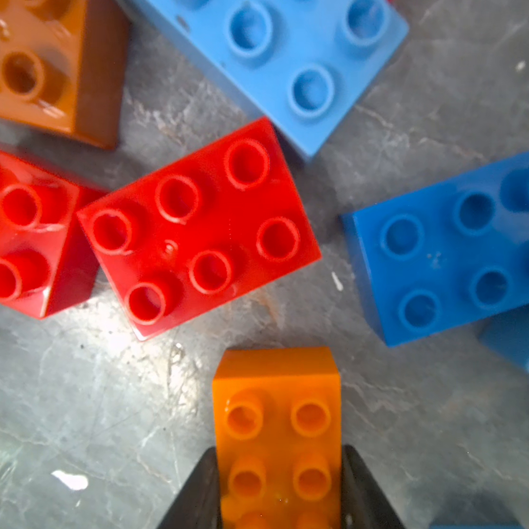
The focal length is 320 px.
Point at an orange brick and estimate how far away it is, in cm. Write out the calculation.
Location: (274, 389)
Endpoints: (217, 456), (340, 452)
Size in pixels = √((340 - 217)² + (456 - 452)²) = 123 px
True size ≈ 3.1 cm
Distance from the camera = focal length · true size / size in pixels = 320 · 3.1 / 123 = 8.1 cm
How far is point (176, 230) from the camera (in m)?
0.073
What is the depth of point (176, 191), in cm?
7.1
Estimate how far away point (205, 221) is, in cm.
7.3
